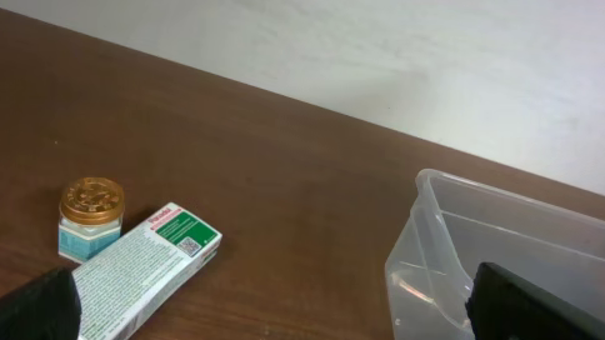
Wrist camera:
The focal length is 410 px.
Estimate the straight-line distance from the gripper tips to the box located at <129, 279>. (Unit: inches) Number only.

7.3

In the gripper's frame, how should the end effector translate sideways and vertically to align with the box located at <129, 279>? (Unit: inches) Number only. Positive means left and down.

(3.6, 4.4)

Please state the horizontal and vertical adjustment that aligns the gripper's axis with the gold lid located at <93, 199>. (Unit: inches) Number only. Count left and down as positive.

(4.8, 3.1)

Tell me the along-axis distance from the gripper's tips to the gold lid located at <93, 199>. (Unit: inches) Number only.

6.0

